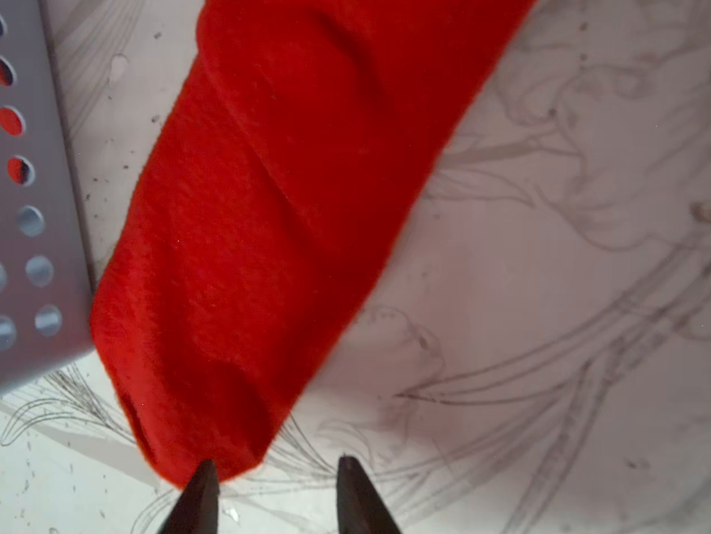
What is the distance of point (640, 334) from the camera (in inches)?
4.05

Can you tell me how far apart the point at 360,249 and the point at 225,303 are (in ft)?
0.136

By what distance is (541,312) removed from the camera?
10.5 centimetres

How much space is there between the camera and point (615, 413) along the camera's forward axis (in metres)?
0.105

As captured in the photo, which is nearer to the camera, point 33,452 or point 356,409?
point 356,409

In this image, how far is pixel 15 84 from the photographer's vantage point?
0.101 m

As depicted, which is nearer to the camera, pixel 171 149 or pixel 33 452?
pixel 171 149

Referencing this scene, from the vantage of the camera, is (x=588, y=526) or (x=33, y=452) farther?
(x=33, y=452)

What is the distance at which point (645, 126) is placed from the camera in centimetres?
10.0

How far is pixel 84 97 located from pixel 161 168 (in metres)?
0.049

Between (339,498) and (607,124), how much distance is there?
0.104 m

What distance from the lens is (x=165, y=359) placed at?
0.106 meters

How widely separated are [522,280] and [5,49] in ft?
0.536

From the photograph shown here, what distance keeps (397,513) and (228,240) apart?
87 mm

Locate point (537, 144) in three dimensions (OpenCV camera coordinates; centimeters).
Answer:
(4.2, -2.7, 10.3)

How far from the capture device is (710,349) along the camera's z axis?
0.101 m

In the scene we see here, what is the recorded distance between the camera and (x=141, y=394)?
4.27 inches

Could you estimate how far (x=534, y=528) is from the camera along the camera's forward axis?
109 millimetres

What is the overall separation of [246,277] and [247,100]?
1.77 inches

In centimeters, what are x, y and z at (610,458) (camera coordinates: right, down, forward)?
(5.8, 4.2, 10.5)

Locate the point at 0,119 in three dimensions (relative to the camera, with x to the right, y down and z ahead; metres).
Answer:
(-0.107, -0.042, 0.095)
